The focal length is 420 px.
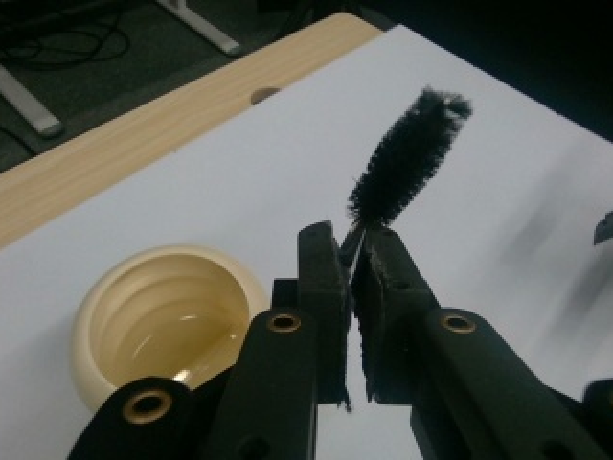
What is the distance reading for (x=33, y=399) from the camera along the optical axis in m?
0.268

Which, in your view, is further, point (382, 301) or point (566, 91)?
point (566, 91)

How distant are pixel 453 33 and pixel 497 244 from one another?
429 millimetres

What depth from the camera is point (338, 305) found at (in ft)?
0.270

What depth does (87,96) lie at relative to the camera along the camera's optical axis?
139.2 centimetres

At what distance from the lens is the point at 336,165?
0.426 m

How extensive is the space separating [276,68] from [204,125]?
5.64 inches

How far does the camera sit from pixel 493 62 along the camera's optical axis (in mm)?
656

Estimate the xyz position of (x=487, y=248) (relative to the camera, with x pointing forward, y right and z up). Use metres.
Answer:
(0.390, 0.170, -0.017)

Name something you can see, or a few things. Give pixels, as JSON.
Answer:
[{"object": "black brush", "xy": [405, 156]}]

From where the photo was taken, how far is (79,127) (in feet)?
4.298

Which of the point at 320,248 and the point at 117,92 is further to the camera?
the point at 117,92

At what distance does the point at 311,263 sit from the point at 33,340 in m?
0.283

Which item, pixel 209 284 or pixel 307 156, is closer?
pixel 209 284

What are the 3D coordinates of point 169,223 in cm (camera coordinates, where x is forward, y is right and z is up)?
(36.0, -11.8, 0.6)

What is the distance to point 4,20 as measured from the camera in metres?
1.503

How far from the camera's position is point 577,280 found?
382 mm

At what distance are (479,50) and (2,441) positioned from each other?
742 millimetres
